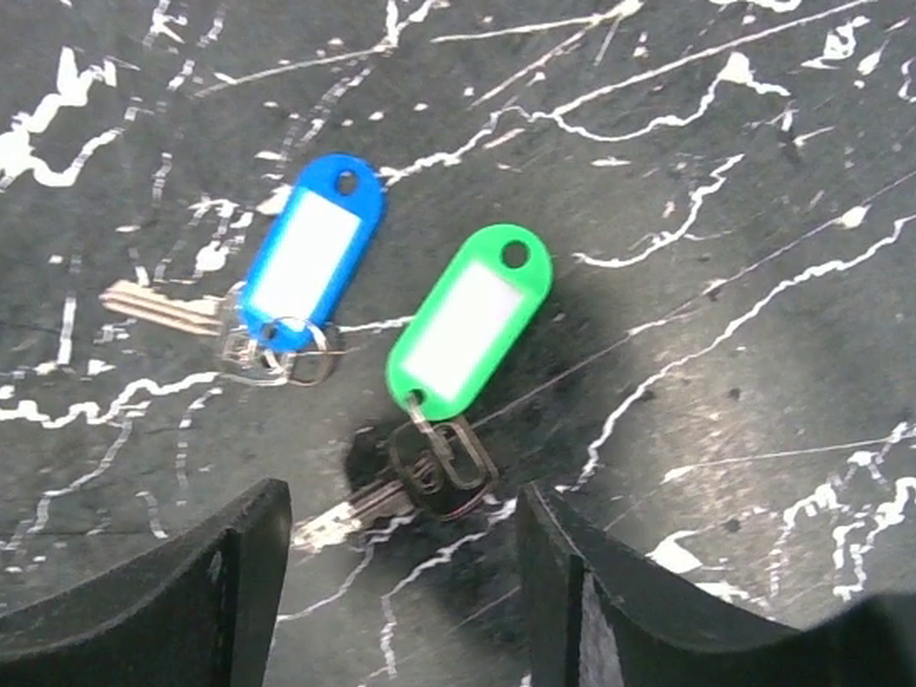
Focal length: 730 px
Q1. Dragging a cursor across the photo from the right edge to the left edge, which would it pass first, the blue-tagged key at (308, 255) or the green key at (486, 297)?
(A) the green key
(B) the blue-tagged key
A1. (A)

Q2. With left and right reversed by mistake, which of the green key at (486, 297) or the blue-tagged key at (308, 255) would be picked as 'the one on the left'?
(A) the green key
(B) the blue-tagged key
A2. (A)

